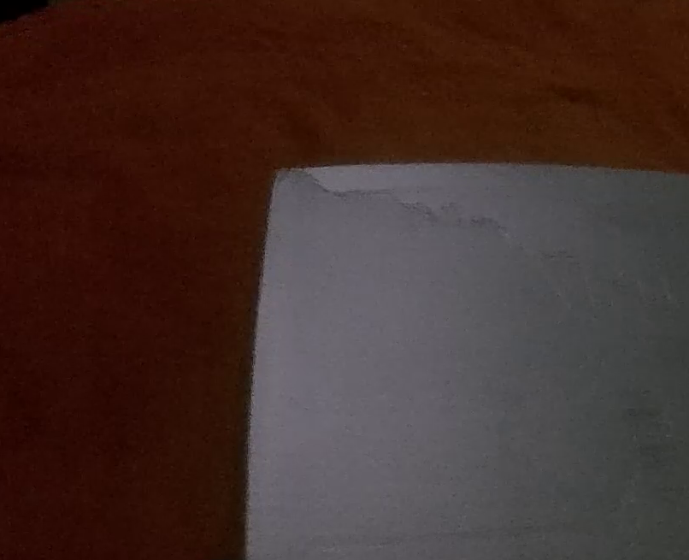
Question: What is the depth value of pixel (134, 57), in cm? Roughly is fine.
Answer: 62 cm from the camera.

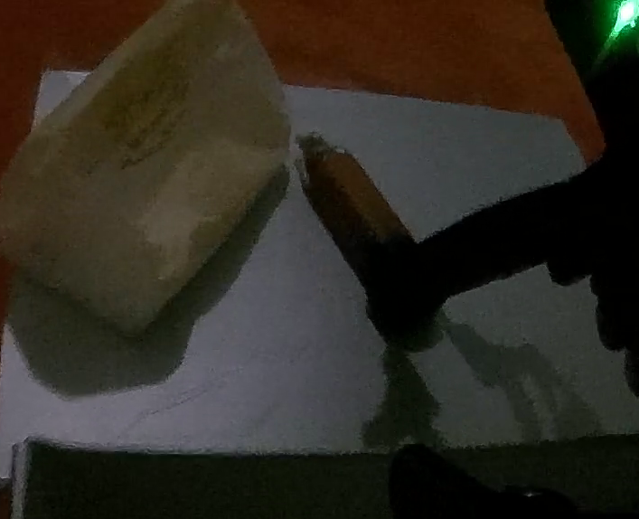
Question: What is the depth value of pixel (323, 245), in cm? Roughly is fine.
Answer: 34 cm from the camera.

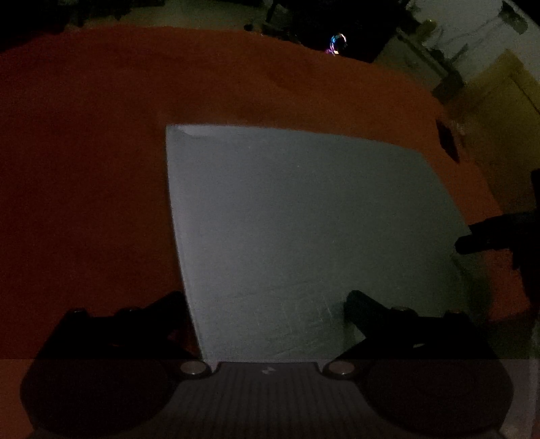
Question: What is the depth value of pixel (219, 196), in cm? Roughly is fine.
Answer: 17 cm from the camera.

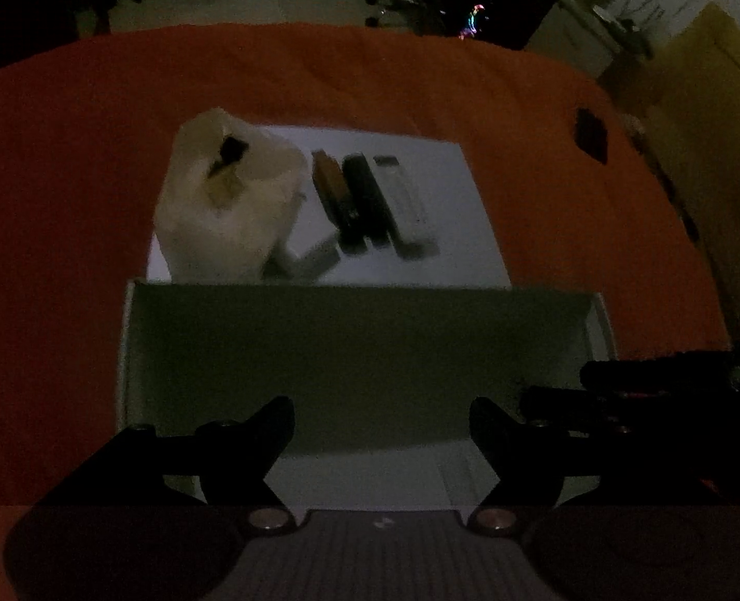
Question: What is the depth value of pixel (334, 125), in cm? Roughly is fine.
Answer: 50 cm from the camera.

